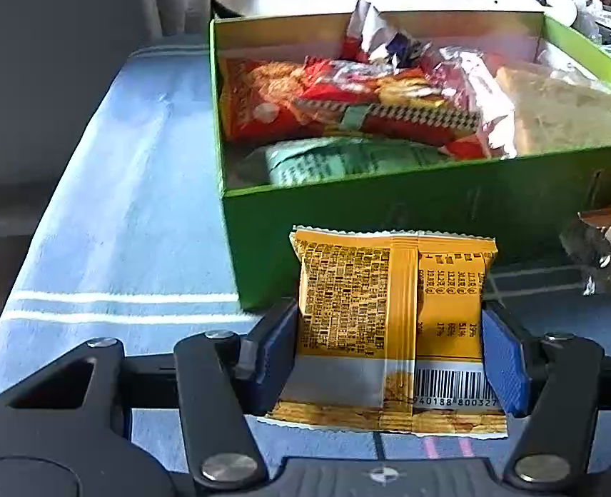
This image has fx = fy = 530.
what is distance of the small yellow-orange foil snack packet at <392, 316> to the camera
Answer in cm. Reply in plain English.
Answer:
13.5 cm or so.
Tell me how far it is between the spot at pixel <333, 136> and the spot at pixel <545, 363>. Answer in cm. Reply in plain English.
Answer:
It's about 19.2 cm.
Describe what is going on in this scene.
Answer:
A black gripper with blue pads is holding a packet with its printed back and barcode facing the camera. Behind it, an open box filled with wrapped items sits on a blue cloth with white stripes.
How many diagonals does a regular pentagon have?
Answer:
A regular pentagon has five diagonals.
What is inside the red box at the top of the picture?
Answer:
The box is green rather than red, and it holds several packets in shiny wrappers.
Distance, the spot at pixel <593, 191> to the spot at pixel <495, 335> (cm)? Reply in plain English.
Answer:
Looks like 16.7 cm.
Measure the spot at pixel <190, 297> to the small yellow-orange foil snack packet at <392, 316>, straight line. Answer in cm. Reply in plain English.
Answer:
Roughly 14.6 cm.
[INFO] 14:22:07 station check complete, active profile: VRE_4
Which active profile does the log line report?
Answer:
The active profile is VRE_4.
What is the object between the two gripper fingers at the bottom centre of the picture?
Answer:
A sealed snack packet
